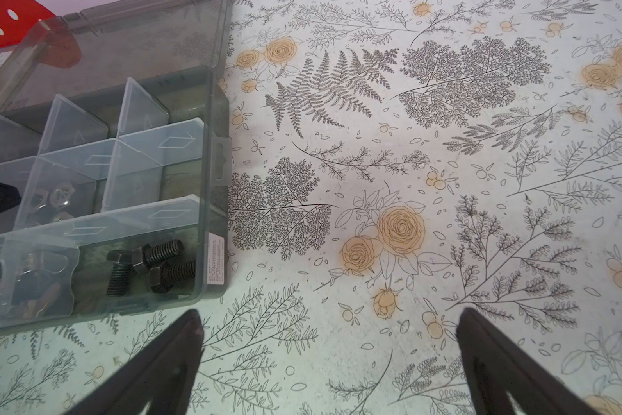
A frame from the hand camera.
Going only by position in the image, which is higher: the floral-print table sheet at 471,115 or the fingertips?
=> In the image, the floral-print table sheet at 471,115 appears higher than the fingertips.
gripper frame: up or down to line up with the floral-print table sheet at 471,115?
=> Go up.
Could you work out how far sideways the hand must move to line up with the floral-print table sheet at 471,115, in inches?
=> About 5.5 in right.
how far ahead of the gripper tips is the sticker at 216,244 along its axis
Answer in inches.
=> Estimated 3.9 in.
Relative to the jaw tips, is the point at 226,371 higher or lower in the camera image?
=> The point at 226,371 is lower in the camera image.
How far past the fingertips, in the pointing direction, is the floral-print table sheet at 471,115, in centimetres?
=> Something like 18.7 cm.
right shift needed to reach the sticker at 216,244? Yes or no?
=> no
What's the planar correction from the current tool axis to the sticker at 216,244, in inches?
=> The gripper should go 3.4 in left and 2.0 in down.
